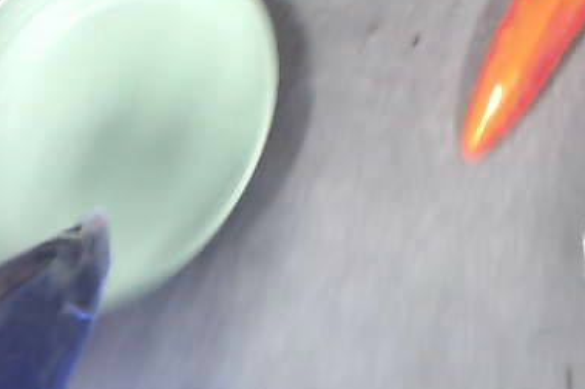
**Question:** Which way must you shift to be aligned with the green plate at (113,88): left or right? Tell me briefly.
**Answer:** Left for the green plate at (113,88).

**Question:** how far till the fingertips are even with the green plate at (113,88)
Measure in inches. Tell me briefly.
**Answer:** Approx. 9.8 inches.

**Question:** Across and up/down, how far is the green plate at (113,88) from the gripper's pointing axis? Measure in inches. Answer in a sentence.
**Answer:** Shift 5.2 inches left and 2.4 inches down.

